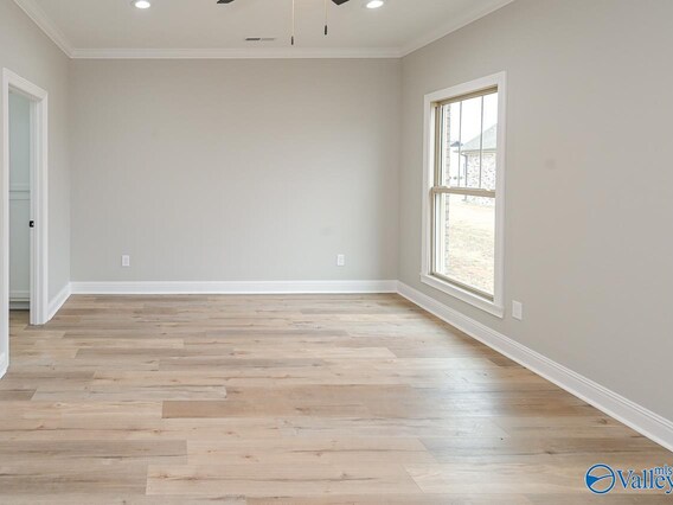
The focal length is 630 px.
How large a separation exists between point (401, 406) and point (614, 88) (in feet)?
6.58

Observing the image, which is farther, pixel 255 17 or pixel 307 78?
pixel 307 78

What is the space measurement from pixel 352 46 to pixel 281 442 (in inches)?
180

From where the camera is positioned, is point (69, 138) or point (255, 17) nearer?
point (255, 17)

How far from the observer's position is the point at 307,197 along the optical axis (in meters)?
6.71

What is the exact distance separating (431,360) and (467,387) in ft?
1.85

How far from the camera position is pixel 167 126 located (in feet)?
21.3

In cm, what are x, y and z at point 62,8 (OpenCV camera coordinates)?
(-209, -185, 477)

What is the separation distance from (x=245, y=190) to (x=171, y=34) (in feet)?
5.61

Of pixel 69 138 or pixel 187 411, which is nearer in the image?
pixel 187 411

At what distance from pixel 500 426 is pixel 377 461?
0.77 metres

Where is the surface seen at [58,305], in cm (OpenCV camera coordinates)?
(-257, 49, 578)

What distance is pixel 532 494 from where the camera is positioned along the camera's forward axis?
2461 millimetres

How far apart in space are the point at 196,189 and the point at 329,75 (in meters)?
1.84

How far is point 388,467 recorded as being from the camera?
2678mm

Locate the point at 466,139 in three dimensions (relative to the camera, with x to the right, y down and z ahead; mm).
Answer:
(1081, -943, 5302)

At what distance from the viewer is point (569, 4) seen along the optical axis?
12.1 ft

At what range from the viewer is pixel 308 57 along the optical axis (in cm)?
653

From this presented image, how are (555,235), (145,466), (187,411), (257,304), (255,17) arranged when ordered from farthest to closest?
(257,304)
(255,17)
(555,235)
(187,411)
(145,466)

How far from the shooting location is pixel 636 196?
314 centimetres

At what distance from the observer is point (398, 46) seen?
642cm

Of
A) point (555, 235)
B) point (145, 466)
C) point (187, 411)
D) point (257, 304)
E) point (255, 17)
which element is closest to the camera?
point (145, 466)

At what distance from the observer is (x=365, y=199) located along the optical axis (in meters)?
6.77
